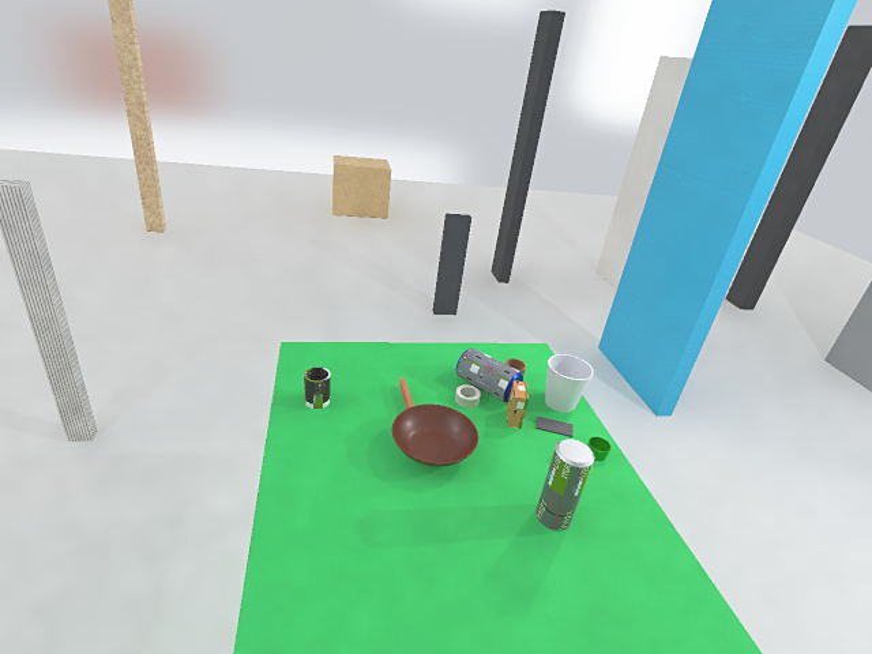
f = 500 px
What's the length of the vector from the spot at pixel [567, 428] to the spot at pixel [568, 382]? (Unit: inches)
3.4
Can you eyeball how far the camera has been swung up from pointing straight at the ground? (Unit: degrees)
61
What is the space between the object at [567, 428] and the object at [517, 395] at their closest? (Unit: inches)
1.1
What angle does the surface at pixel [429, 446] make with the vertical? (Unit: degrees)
90
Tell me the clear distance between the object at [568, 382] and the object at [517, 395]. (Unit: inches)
2.2
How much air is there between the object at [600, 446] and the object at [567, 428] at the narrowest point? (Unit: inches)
1.3
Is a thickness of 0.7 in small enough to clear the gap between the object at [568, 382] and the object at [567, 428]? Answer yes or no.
yes
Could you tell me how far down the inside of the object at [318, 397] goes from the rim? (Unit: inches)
2.2
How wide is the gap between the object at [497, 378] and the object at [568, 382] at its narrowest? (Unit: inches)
1.8
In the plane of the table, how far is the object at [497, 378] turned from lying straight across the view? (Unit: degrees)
39
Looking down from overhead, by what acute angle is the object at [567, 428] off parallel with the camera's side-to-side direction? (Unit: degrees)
12
